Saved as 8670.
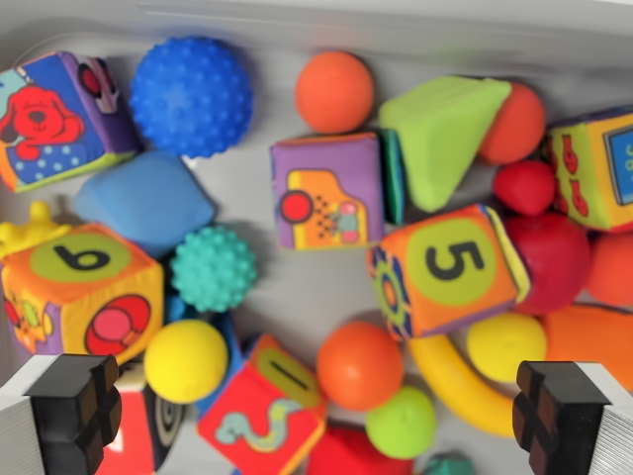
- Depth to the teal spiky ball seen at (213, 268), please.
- Maybe 38.2 centimeters.
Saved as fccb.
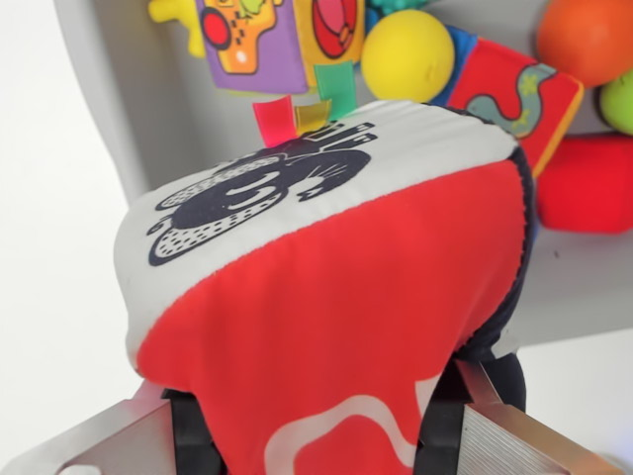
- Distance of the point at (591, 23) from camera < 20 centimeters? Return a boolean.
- false
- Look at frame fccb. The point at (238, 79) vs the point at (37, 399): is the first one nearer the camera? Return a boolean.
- true
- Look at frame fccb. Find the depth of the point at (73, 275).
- 46.2 centimeters, roughly.
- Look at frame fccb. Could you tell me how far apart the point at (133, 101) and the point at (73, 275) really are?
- Estimated: 20.9 centimeters.
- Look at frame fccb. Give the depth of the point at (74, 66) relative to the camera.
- Approximately 30.9 centimeters.
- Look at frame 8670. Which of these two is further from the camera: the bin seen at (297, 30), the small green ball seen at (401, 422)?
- The small green ball, I'd say.
